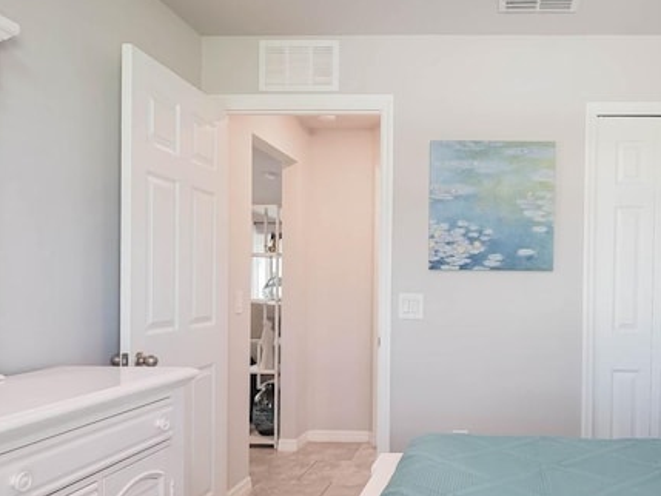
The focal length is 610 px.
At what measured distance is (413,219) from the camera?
3.16 m

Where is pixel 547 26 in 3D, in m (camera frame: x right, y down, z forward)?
(1.08, -1.10, 2.99)

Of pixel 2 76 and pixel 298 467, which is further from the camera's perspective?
pixel 298 467

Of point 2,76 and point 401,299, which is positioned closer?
point 2,76

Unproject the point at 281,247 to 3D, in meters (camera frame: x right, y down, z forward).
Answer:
(-0.37, 0.00, 4.64)

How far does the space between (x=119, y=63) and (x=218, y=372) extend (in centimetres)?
148

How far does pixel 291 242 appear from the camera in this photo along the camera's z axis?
465cm

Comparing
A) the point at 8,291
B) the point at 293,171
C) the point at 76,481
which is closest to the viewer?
the point at 76,481

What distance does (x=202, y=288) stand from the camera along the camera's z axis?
291 cm

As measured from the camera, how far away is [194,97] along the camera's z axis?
115 inches

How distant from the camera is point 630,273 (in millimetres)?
3024

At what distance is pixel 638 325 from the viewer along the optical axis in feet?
9.87

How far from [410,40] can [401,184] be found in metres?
0.75

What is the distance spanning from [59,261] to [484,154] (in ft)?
6.71

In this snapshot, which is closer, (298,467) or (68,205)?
(68,205)

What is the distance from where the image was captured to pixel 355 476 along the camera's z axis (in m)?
3.95

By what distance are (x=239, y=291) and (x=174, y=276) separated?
3.63ft

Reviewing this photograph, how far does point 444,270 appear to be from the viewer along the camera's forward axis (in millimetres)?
3120

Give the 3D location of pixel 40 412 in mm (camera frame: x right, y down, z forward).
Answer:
(-653, 373, 1400)

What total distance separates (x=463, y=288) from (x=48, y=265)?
1.93 metres

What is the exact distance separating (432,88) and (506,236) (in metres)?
0.86

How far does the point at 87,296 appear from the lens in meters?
2.34

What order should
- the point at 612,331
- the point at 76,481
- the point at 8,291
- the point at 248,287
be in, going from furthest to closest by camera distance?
1. the point at 248,287
2. the point at 612,331
3. the point at 8,291
4. the point at 76,481
